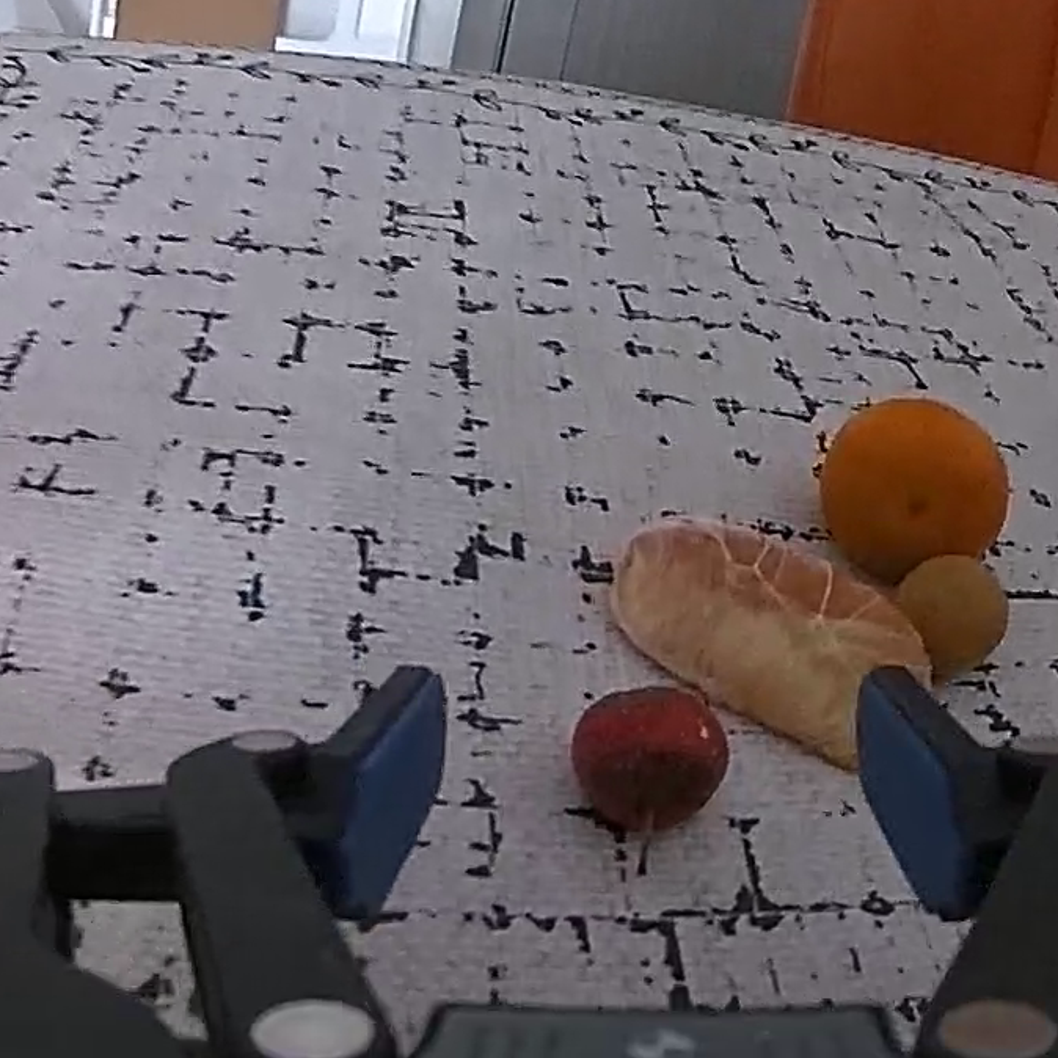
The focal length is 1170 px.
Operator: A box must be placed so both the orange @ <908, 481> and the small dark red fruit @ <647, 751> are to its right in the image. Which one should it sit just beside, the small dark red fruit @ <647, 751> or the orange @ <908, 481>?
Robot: the small dark red fruit
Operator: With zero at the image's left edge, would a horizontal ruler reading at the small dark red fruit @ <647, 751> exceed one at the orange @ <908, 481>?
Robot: no
